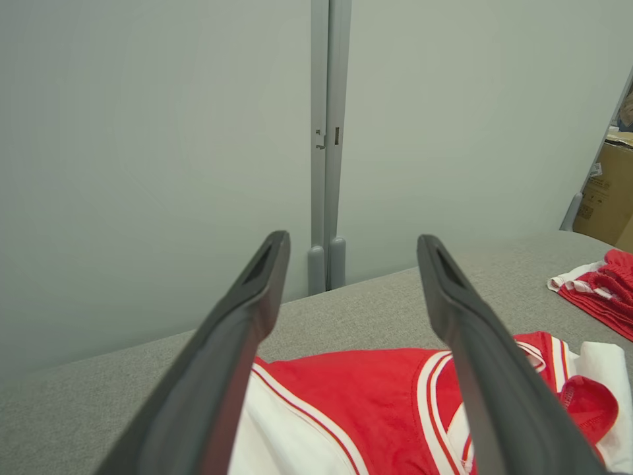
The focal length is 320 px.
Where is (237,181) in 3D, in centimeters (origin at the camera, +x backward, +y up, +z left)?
(-51.9, 8.9, 12.5)

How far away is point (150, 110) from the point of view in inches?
16.18

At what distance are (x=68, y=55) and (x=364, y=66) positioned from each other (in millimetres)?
397

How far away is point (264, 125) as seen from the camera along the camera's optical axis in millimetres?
494

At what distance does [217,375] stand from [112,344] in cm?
60.3

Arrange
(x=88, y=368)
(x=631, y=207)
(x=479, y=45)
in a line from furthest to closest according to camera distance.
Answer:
(x=631, y=207) → (x=479, y=45) → (x=88, y=368)

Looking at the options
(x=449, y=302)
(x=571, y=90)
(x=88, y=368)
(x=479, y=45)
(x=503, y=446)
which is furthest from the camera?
(x=571, y=90)

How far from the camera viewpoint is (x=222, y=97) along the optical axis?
1.466ft

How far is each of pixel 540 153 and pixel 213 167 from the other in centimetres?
78.6

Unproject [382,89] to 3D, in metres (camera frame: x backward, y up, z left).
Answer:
(-0.550, 0.261, -0.116)

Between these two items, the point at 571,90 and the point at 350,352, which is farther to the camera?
the point at 571,90

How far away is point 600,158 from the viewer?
888mm

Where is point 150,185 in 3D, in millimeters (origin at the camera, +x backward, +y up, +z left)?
(-458, 72, 229)

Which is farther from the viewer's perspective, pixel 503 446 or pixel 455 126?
pixel 455 126

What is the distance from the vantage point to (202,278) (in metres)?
0.578

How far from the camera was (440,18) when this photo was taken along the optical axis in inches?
20.26

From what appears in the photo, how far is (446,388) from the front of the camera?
260 mm

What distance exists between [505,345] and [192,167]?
479mm

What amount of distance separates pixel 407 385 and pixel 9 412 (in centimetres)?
31.6

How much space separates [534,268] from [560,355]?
16.4cm

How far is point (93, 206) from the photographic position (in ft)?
1.418

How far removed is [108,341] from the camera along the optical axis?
0.552 m

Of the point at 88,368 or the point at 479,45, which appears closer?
the point at 88,368
